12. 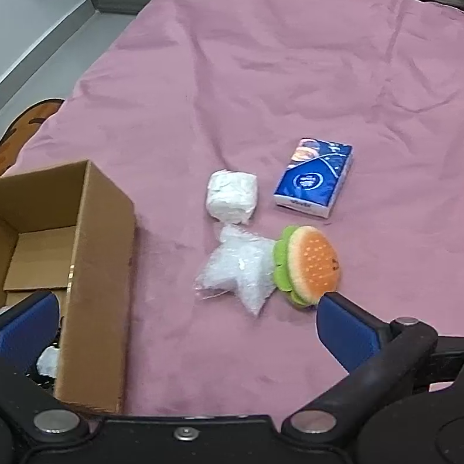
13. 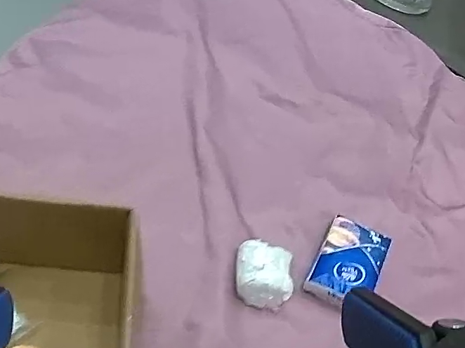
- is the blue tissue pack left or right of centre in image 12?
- right
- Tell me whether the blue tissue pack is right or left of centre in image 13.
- right
